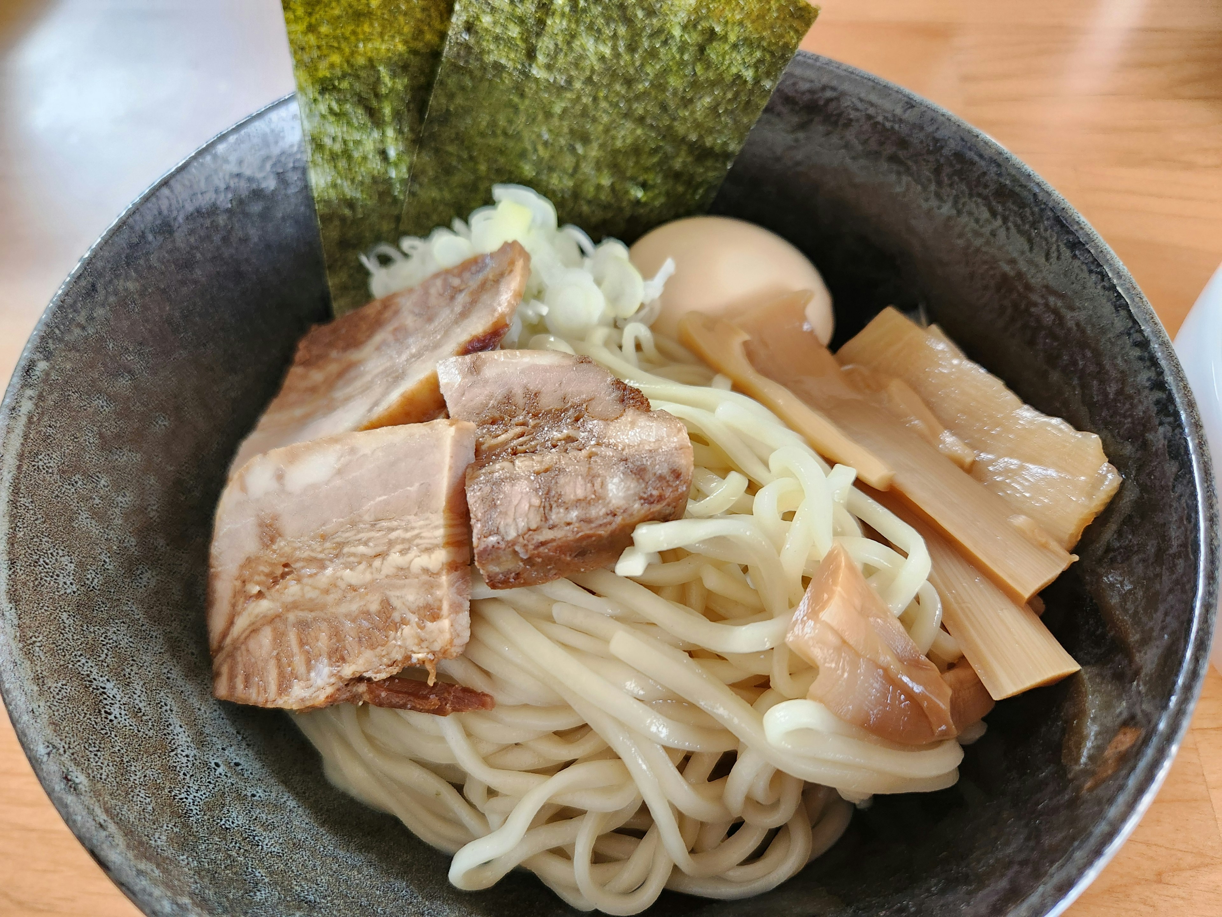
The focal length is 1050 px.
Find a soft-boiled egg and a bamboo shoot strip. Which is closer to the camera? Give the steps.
Soft-boiled egg: pixel (728, 270), depth ~ 24.3 cm
Bamboo shoot strip: pixel (903, 454), depth ~ 21.2 cm
Comparison: 21.2 < 24.3
Closer to the camera: bamboo shoot strip
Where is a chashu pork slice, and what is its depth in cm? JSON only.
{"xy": [391, 355], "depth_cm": 23.0}
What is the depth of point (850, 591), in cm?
17.9
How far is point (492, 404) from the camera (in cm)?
20.5
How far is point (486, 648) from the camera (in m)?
0.21
